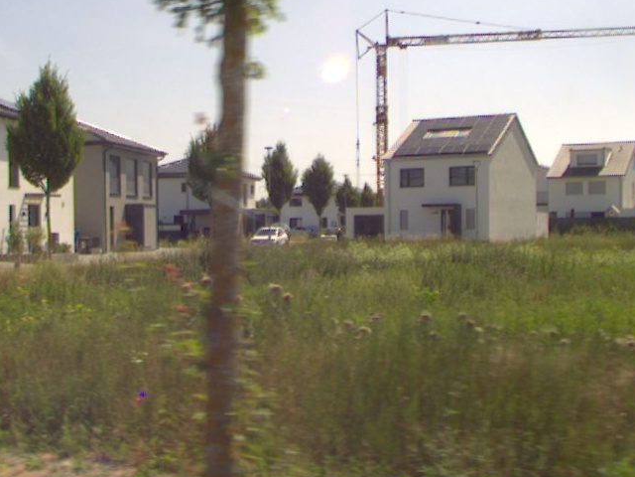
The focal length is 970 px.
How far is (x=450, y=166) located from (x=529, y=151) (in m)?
10.9

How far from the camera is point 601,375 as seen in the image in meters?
5.76

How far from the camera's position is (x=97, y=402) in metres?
6.49

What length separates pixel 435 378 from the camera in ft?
19.4

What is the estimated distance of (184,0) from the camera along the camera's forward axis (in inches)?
99.4

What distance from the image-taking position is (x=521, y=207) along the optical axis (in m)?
75.8

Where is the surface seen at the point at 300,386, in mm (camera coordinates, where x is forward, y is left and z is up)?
(6283, 124, -908)

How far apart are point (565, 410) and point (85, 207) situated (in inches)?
2035

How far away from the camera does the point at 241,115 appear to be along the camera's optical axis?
2658 millimetres

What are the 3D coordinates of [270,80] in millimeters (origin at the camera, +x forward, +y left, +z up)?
(2600, 129, 402)

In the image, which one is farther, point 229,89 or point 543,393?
point 543,393

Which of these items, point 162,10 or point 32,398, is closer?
point 162,10

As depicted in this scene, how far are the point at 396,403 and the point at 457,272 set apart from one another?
16221 mm

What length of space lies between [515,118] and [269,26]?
2882 inches

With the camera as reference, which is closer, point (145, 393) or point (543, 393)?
point (543, 393)

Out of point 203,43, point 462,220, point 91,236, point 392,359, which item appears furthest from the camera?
point 462,220

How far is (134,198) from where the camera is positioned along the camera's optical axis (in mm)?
59941

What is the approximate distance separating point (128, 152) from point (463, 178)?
24.2m

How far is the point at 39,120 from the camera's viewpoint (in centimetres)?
2632

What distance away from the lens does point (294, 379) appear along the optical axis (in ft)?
20.4

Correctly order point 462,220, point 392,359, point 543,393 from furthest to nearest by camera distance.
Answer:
point 462,220 > point 392,359 > point 543,393

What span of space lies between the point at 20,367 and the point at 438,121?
69.8 m

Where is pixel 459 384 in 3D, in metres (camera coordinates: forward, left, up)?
(5.76, -0.81, -0.81)
